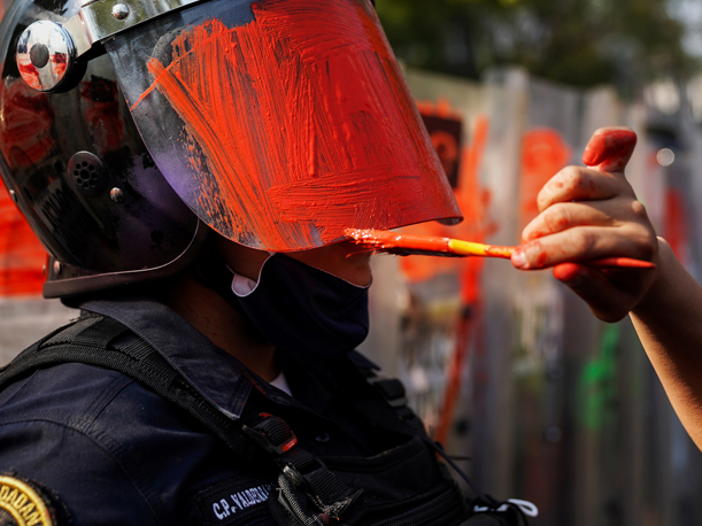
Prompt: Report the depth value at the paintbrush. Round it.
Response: 0.77 meters

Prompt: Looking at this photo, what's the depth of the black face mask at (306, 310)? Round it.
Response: 0.89 meters

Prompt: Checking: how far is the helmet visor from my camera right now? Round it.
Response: 0.89 meters

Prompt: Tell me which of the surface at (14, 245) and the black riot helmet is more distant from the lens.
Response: The surface at (14, 245)

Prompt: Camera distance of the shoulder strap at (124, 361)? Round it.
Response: 0.82 meters

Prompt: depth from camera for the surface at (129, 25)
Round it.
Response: 0.89 meters

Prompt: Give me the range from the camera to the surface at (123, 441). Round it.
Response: 0.77 meters

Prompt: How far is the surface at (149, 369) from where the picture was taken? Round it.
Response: 0.82 meters

